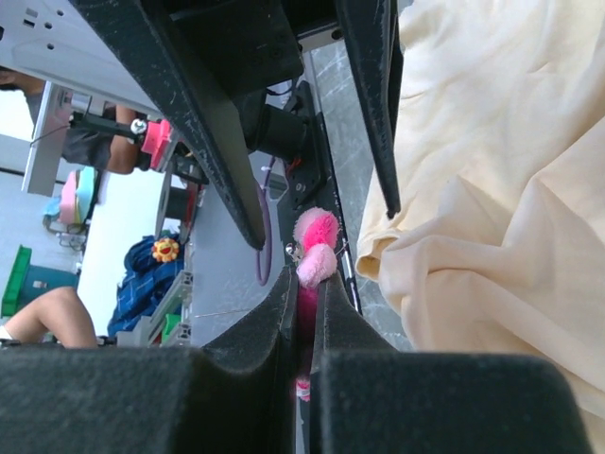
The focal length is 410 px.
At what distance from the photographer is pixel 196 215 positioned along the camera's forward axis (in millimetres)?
995

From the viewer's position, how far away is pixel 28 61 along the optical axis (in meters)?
0.39

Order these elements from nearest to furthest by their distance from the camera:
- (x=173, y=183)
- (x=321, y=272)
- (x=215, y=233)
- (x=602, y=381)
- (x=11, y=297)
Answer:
(x=321, y=272), (x=602, y=381), (x=215, y=233), (x=173, y=183), (x=11, y=297)

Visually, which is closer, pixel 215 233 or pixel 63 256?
pixel 215 233

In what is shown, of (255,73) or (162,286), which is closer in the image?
(255,73)

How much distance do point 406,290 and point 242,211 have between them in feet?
0.31

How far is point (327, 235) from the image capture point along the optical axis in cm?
14.3

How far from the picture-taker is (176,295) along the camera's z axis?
920mm

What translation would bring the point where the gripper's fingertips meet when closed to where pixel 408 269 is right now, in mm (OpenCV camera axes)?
(49, 3, 53)

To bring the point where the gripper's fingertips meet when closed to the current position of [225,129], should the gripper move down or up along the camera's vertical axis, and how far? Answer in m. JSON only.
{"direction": "up", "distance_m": 0.056}

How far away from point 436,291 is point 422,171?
0.555 feet

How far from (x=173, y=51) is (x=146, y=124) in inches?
57.14

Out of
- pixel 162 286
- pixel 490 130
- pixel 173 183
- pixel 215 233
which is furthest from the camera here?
pixel 162 286

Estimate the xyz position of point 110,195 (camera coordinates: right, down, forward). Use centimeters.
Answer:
(-129.7, -21.4, 284.9)

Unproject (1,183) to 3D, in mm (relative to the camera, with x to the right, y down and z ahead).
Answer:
(-2071, -296, 2935)

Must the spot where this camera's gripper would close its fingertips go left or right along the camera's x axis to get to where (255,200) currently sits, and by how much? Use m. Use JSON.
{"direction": "left", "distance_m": 0.023}

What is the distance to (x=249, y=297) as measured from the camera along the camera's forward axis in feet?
2.02

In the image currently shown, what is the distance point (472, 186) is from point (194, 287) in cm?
69.1

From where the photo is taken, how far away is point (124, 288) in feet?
4.08

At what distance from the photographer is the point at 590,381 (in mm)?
176

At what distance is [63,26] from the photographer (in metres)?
0.39

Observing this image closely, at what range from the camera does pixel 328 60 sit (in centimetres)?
56.9

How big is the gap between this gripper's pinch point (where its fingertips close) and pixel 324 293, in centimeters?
3.8

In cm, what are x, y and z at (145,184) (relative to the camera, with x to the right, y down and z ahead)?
(-89.0, -23.8, 238.1)

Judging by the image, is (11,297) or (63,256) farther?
(63,256)

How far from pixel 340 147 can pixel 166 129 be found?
3.642 feet

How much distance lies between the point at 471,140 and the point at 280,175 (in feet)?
1.11
